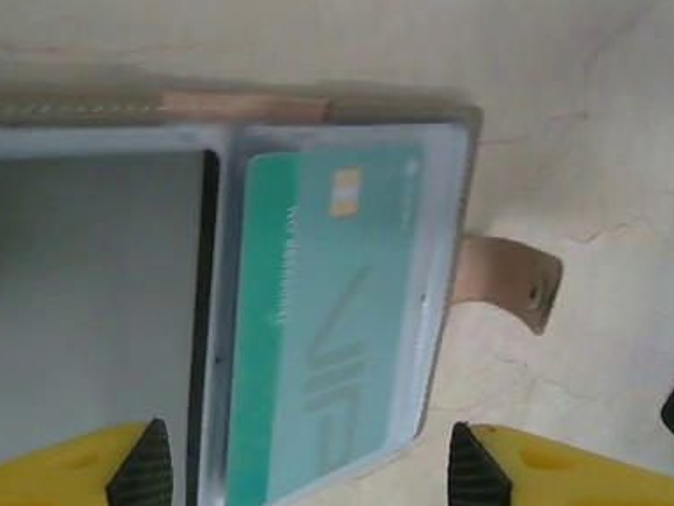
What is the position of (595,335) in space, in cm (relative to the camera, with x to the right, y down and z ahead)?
(11.0, 3.5, 30.6)

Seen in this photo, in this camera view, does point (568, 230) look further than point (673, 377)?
No

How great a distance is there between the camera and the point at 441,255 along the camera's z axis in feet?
0.631

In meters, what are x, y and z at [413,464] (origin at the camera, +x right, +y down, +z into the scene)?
(0.025, 0.069, 0.234)

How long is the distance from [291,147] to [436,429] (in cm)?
13.0

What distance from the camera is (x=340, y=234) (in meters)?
0.161

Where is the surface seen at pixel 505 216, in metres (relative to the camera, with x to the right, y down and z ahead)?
(0.055, -0.012, 0.229)

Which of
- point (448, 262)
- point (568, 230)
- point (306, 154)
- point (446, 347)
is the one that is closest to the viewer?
point (306, 154)

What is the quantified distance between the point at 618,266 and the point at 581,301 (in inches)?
1.17

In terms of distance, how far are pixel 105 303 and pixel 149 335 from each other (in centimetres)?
1.2

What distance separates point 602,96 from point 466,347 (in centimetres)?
10.3

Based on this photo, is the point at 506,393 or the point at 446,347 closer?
the point at 446,347

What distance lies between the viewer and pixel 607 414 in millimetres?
342

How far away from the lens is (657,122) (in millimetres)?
289

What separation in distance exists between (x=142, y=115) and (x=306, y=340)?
0.065m

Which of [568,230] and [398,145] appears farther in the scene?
[568,230]

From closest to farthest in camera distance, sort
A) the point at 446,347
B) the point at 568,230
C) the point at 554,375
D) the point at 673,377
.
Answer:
the point at 446,347
the point at 568,230
the point at 554,375
the point at 673,377

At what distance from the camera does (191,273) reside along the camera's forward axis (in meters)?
0.137

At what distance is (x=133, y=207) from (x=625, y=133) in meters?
0.212

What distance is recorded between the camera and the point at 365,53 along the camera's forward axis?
165 mm

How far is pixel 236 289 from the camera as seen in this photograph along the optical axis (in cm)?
14.5

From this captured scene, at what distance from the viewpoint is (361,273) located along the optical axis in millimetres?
170

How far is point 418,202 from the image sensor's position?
0.580ft
